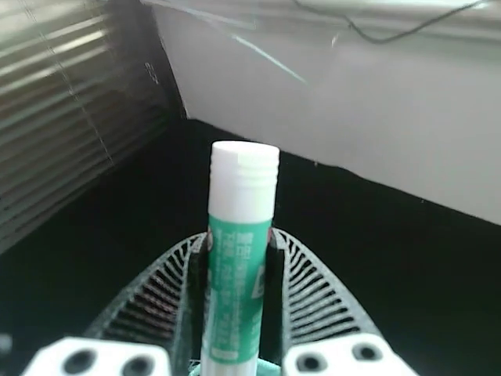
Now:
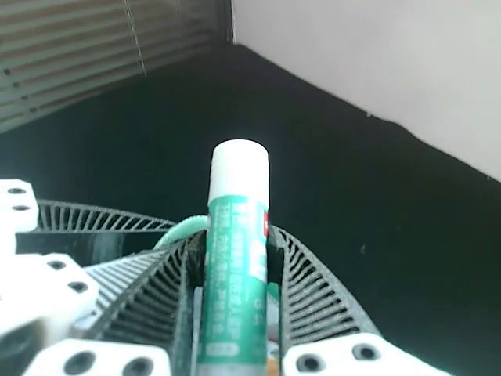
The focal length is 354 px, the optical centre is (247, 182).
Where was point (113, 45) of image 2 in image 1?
[83, 151]
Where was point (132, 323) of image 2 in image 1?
on the gripper
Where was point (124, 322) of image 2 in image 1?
on the gripper
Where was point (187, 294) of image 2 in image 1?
on the gripper
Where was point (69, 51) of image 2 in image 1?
[44, 167]
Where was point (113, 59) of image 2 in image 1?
[85, 162]
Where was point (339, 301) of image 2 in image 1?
on the gripper
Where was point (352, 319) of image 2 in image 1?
on the gripper
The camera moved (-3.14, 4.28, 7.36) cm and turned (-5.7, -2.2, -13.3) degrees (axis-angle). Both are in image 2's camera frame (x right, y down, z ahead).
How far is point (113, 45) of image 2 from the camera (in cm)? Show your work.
Same point in image 1: (83, 151)
Lens distortion: small
With the camera's turn undone = (83, 151) rotated by (5.7, 2.2, 13.3) degrees = (112, 81)
Parallax in y = 81 - 45 = 36 px
Pixels from centre = 81 - 182 = -101 px
Depth = (focal length · move down - pixels from centre · move ahead) / parallax = (354 · 4.28 - (-101) · 7.36) / 36 = (1515.12 - (-743.36)) / 36 = 2258.48 / 36 = 62.7 cm
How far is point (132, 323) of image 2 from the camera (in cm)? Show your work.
Same point in image 1: it moves with the camera, so can't triangulate
Depth ≈ 8.6 cm
